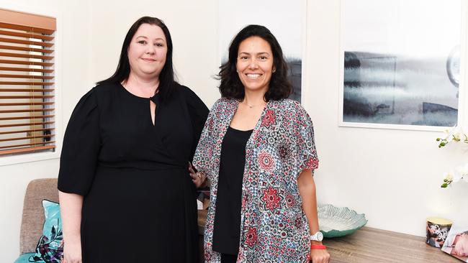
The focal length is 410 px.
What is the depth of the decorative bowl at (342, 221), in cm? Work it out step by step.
Edges: (318, 220), (367, 220)
Physical size ≈ 24.2 cm
Size in the image = 367 - 318 = 49 px
Depth = focal length · physical size / size in the image = 410 · 24.2 / 49 = 202.5 cm
